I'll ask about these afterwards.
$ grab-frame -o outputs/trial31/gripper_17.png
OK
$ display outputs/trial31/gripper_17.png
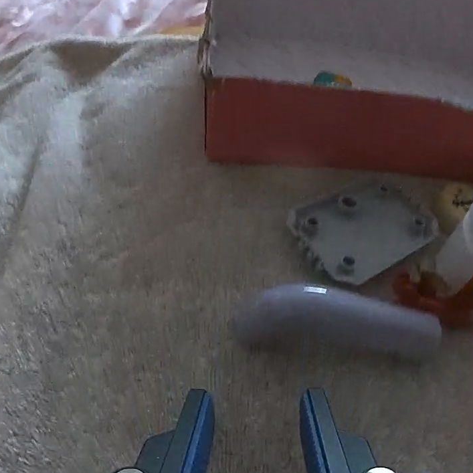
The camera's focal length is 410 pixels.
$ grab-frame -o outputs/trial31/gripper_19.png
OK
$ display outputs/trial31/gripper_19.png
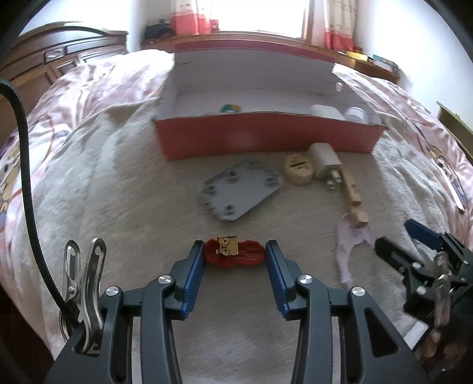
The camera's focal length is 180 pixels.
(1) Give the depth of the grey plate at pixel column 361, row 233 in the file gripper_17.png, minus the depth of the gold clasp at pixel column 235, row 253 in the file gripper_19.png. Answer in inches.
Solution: 2.5 in
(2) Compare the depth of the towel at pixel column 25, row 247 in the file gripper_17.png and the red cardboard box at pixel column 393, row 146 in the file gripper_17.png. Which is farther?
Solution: the red cardboard box
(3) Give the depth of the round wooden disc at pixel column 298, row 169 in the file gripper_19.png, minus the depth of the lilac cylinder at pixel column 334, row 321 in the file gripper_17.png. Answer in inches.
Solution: 0.9 in
